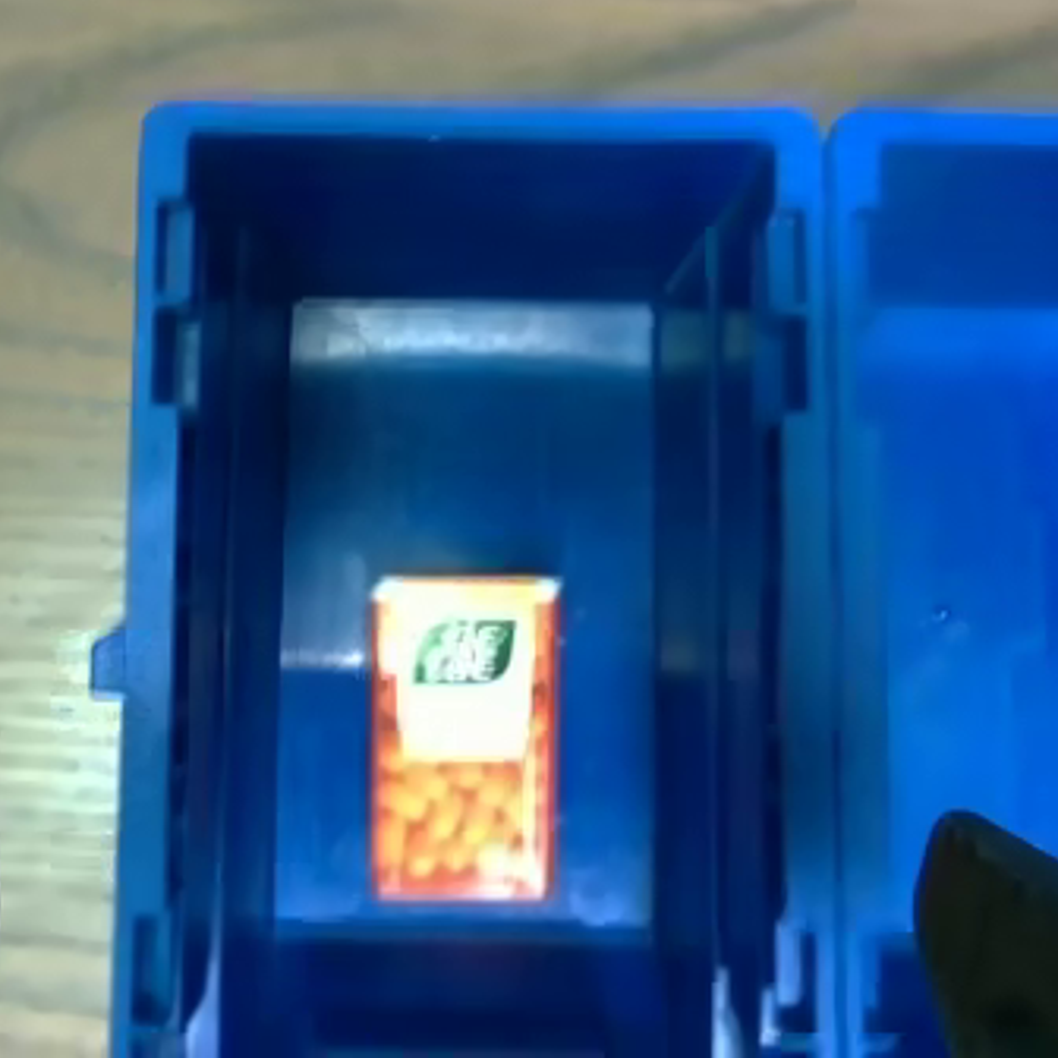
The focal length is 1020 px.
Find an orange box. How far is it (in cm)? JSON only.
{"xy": [464, 631], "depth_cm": 19.3}
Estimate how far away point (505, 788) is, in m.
0.194
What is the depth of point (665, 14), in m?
0.234
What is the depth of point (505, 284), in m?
0.211
